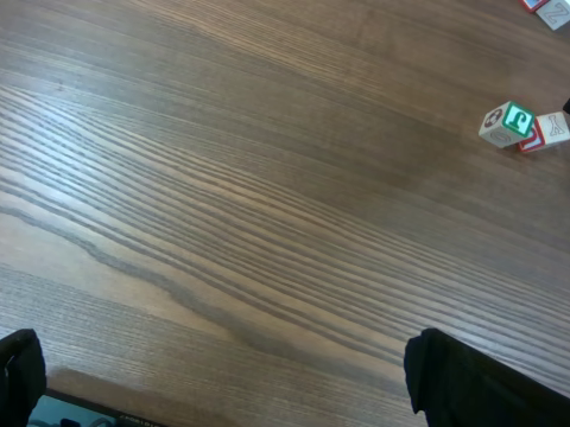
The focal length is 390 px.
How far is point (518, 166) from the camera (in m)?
0.400
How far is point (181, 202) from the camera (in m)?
0.355
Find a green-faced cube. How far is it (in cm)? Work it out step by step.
Location: (508, 120)
Edges: (487, 115), (528, 135)
Span in the image = √((528 − 487)² + (135 − 115)²) = 46 px
Real span ≈ 4.2 cm
Depth = focal length × real span / span in the image = 390 × 4.2 / 46 = 35.6 cm
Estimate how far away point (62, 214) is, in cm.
34.2
